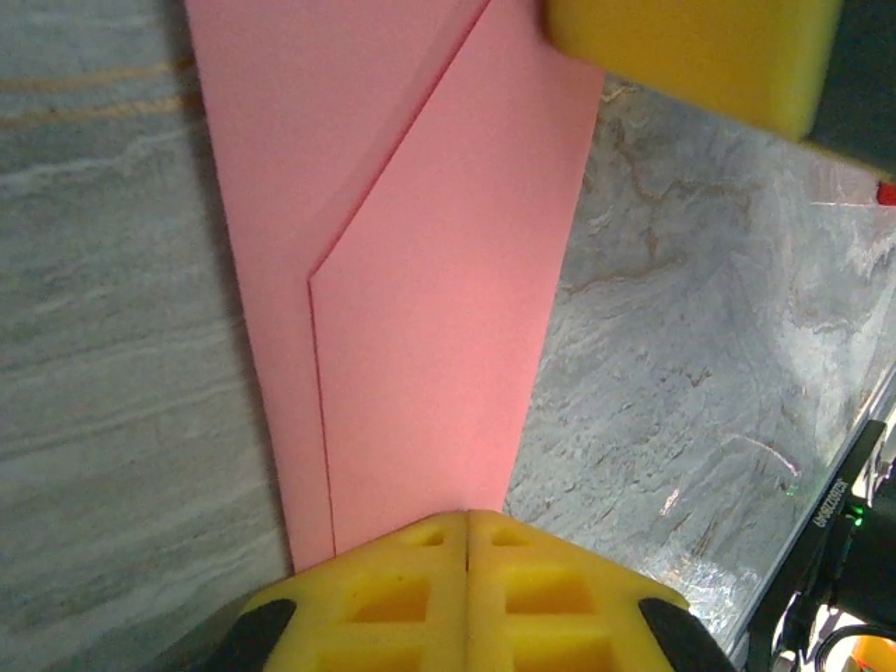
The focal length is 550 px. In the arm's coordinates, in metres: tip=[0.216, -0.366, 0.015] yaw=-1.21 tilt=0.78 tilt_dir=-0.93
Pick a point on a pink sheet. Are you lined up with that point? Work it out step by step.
Pink sheet: pixel (396, 363)
Spot straight below the gripper: (454, 538)
Error right in the image ~ -0.013 m
Error up in the image ~ 0.035 m
Image right, in the arm's axes = (cos(yaw), sin(yaw)) = (cos(-1.21), sin(-1.21)) = (0.353, -0.936)
Image up, in the arm's axes = (-sin(yaw), cos(yaw)) = (0.936, 0.353)
Move = error right * image right + error up * image up = -0.013 * (0.353, -0.936) + 0.035 * (0.936, 0.353) = (0.028, 0.025) m
New position = tip + move = (0.216, -0.366) + (0.028, 0.025) = (0.244, -0.341) m
Length of the move = sqrt(0.028**2 + 0.025**2) = 0.038 m
Lined up (within 0.02 m)? 0.038 >= 0.02, so no
